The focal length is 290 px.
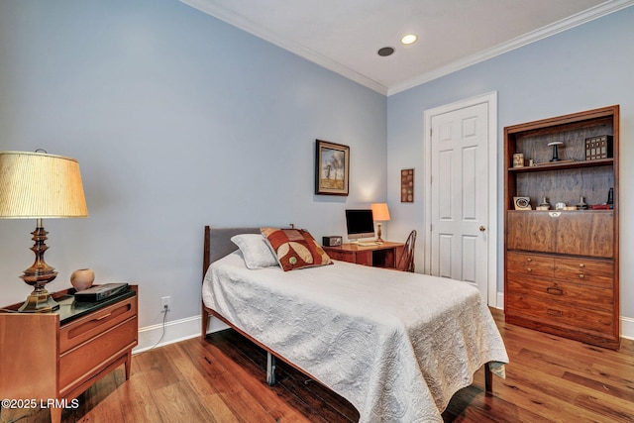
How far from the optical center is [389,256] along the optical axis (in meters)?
3.73

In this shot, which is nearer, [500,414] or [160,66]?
[500,414]

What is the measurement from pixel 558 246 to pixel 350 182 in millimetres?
2246

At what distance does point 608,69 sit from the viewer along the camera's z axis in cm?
261

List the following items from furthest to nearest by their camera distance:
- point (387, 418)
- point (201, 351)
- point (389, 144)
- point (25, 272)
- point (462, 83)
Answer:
point (389, 144)
point (462, 83)
point (201, 351)
point (25, 272)
point (387, 418)

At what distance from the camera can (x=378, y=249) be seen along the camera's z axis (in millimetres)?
3367

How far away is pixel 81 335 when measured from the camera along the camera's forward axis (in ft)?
4.90

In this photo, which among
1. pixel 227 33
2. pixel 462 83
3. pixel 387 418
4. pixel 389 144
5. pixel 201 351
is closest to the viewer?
pixel 387 418

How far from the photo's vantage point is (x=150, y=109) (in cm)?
230

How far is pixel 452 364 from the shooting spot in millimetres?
1419

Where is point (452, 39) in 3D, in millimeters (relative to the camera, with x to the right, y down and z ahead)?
(1426, -1818, 3055)

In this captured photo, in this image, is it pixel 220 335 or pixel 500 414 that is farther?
pixel 220 335

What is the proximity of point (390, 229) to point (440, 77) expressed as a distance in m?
2.14

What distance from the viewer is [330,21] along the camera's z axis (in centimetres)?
278

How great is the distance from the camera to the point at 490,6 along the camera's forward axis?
255cm

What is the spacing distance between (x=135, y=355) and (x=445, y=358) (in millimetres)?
2193

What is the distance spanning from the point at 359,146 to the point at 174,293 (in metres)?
2.82

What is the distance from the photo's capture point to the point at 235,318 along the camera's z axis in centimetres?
213

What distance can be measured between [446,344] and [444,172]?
110 inches

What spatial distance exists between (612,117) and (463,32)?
1.53 metres

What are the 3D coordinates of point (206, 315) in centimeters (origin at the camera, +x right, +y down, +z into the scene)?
(-97, 91, 254)

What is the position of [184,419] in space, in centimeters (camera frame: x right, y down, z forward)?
(-70, 109, 152)

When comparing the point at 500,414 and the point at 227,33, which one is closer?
the point at 500,414
